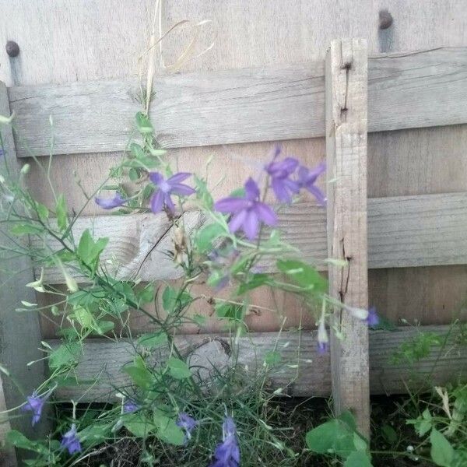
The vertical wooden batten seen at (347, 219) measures 0.036 metres across.
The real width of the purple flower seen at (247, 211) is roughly 0.037 metres.
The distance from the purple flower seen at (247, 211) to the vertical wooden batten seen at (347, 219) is 0.246 metres.
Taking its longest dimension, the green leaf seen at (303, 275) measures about 0.039 metres.
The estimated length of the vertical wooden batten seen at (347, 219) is 0.385 metres.
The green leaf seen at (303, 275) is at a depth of 0.479 metres.
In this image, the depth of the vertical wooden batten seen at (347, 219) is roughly 0.689 metres.
